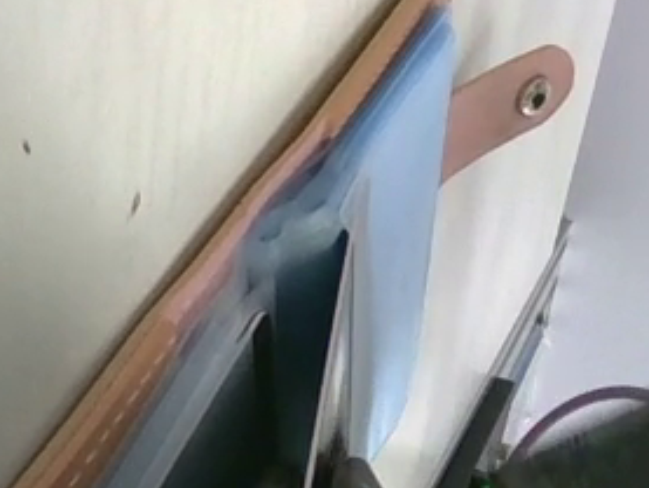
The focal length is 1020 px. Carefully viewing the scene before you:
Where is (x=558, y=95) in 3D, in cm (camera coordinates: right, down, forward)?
(5.6, -3.5, 24.8)

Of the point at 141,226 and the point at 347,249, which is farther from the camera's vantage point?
the point at 347,249

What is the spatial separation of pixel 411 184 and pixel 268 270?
5.1 cm

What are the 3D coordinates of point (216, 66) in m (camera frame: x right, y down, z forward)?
(-0.012, -0.020, 0.116)

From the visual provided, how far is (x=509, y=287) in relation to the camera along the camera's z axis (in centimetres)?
43.4

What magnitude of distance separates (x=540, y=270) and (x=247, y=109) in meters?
0.448

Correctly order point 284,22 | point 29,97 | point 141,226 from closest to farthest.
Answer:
point 29,97
point 141,226
point 284,22

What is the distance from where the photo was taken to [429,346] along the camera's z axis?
29.8 centimetres

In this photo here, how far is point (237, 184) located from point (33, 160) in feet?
0.148

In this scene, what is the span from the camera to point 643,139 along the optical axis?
0.632m

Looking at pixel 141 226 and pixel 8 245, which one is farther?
pixel 141 226

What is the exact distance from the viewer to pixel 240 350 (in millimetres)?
128

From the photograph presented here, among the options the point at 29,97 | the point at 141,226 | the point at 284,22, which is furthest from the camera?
the point at 284,22

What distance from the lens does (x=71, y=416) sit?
0.102m

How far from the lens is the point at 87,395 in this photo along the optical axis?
105 mm

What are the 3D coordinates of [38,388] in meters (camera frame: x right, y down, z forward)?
(-0.027, 0.014, 0.096)

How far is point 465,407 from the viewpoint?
1.327 feet

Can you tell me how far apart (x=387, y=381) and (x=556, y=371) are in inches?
20.93

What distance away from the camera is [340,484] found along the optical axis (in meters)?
0.125

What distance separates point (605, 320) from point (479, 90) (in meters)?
0.486

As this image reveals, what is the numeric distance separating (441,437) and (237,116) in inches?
10.52

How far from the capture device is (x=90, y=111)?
3.69 inches
